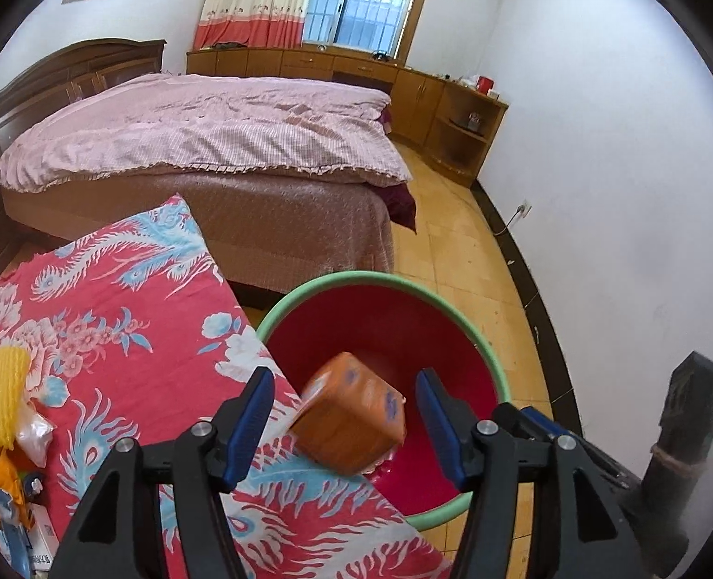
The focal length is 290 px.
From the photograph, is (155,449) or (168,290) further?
(168,290)

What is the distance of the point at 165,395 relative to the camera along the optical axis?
14.7 cm

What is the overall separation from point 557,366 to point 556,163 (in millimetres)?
995

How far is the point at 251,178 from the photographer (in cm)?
57.3

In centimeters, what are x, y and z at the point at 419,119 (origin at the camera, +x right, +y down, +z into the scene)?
(59.0, -158.5, 226.9)

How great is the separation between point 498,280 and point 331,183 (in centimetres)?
107.5

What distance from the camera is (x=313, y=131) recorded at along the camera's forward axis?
2.113ft

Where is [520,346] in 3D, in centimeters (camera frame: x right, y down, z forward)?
(68.4, 23.2, 103.1)

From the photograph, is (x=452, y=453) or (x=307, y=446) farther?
(x=307, y=446)

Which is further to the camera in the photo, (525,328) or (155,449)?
(525,328)

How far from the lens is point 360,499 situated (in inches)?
5.25

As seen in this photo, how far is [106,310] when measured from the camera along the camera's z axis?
0.568 ft

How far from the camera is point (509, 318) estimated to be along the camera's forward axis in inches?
44.82

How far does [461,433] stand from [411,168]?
7.531 ft

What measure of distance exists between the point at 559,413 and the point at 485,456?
1125 mm

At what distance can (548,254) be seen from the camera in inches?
44.10

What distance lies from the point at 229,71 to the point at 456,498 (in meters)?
3.40

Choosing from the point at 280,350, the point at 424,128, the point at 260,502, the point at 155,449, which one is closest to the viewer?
the point at 155,449

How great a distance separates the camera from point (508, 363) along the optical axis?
37.58 inches

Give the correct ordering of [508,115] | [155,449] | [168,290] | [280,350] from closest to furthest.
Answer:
[155,449] → [168,290] → [280,350] → [508,115]

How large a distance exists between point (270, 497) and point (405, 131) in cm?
285.4

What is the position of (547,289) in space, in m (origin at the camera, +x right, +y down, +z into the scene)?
(0.869, -0.009, 1.086)

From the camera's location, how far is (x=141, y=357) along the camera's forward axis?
0.522ft
